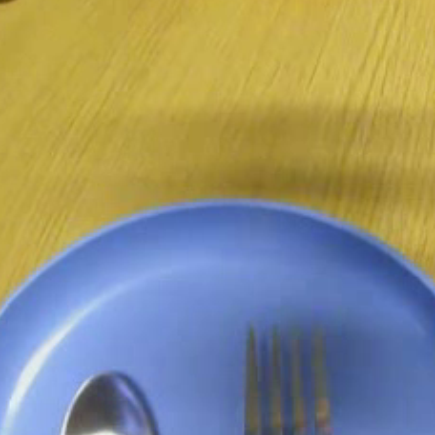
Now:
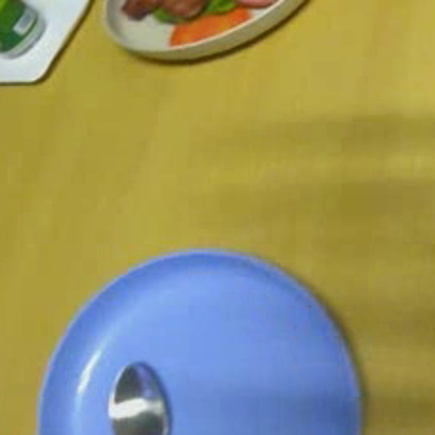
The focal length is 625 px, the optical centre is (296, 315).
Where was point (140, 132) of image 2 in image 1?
[141, 56]
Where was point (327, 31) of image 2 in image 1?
out of view
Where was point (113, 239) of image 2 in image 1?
[85, 187]
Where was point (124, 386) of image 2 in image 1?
[89, 408]
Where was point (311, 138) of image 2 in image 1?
[396, 79]
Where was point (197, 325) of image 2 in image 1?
[214, 306]
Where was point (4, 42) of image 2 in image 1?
out of view
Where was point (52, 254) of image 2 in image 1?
out of view
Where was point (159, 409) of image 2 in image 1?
out of view
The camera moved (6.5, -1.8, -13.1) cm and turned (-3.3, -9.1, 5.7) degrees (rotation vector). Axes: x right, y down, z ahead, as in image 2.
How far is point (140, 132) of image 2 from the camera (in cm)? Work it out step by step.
Match in image 1: (141, 56)
Lens distortion: too large to triangulate
Depth ≈ 44.8 cm
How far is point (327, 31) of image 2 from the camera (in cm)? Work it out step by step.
Match in image 1: out of view, so can't triangulate
Depth ≈ 41.1 cm
